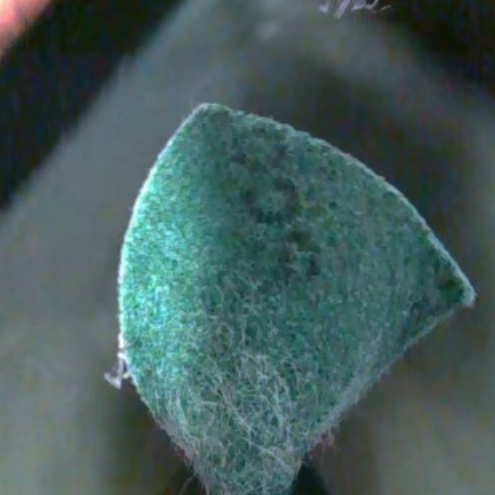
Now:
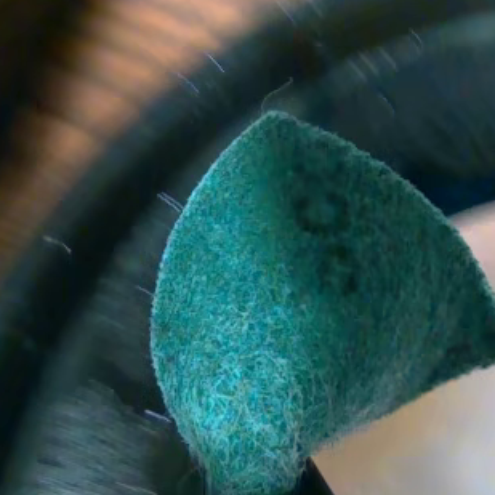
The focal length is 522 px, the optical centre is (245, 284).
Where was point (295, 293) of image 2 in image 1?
moved
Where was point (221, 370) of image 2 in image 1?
moved
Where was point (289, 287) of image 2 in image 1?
moved
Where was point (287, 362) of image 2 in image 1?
moved
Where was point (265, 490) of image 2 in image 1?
moved
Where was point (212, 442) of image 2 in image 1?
moved
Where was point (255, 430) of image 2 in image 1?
moved
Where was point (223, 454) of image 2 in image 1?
moved
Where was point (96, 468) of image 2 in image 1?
out of view
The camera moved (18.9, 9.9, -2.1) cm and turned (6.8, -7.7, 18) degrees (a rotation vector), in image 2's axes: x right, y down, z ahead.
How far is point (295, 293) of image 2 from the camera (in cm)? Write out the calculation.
Match in image 1: it moved, so can't triangulate
Depth by eye ≈ 8.6 cm
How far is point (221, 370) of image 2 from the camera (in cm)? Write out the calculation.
Match in image 1: it moved, so can't triangulate
Depth by eye ≈ 8.1 cm
